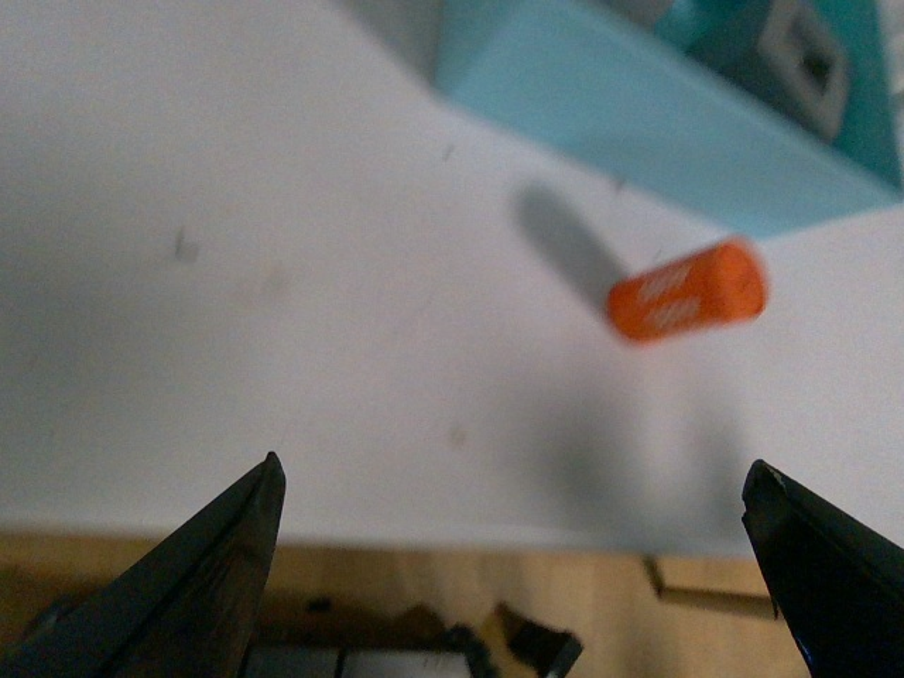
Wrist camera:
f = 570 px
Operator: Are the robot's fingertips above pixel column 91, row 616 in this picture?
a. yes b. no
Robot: a
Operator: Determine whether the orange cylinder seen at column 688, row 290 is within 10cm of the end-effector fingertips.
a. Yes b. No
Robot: b
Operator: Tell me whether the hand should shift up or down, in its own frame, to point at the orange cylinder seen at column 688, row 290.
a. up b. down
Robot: b
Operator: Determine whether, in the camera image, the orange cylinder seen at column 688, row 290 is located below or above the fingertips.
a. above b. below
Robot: a
